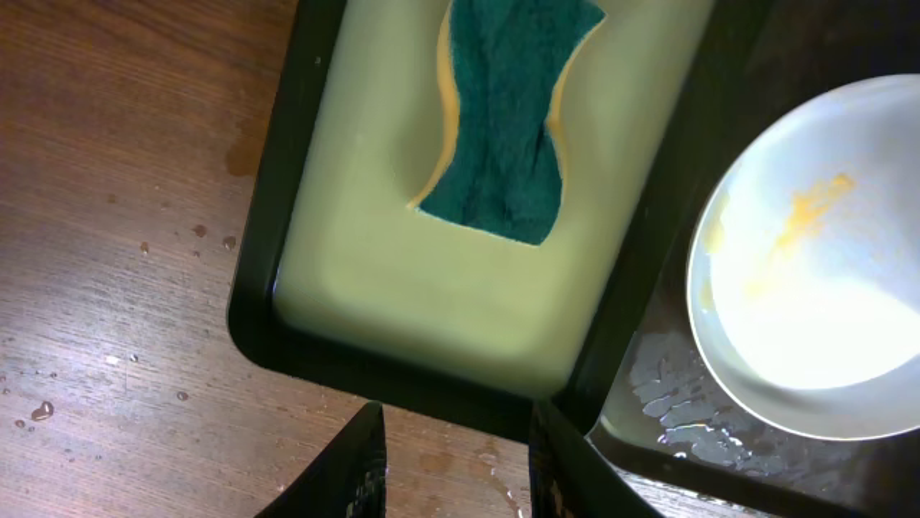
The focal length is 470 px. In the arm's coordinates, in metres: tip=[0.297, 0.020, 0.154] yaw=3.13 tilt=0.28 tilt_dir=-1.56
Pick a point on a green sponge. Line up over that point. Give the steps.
Green sponge: at (509, 41)
Spot straight below the gripper: (462, 271)
Offset right in the picture ≈ 0.021 m
Offset up in the picture ≈ 0.109 m
Picture right, in the arm's axes = (cos(yaw), sin(yaw)) = (cos(3.13), sin(3.13)) = (-1.000, 0.012)
Picture up, in the arm's axes = (-sin(yaw), cos(yaw)) = (-0.012, -1.000)
Move = offset right · picture right + offset up · picture up = 0.021 · (-1.000, 0.012) + 0.109 · (-0.012, -1.000) = (-0.022, -0.109) m
Target = tip + move = (0.297, 0.020) + (-0.022, -0.109) = (0.275, -0.089) m
Length of the move = √((-0.022)² + (-0.109)²) = 0.111 m
Lined up before the move (within 0.02 m)? 0.111 ≥ 0.02, so no
